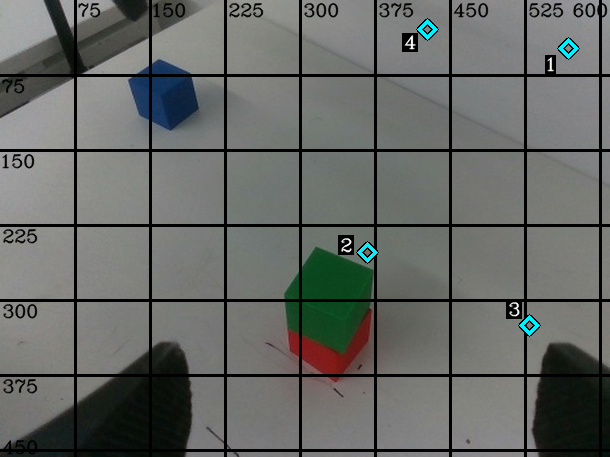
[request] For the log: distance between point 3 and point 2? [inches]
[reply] roughly 6.4 inches
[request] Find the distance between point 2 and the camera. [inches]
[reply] roughly 22.2 inches
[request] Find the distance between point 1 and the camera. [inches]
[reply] roughly 22.1 inches
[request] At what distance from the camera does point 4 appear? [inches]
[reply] roughly 25.9 inches
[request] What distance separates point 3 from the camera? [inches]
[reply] roughly 20.0 inches
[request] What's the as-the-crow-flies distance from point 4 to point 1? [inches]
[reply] roughly 6.4 inches
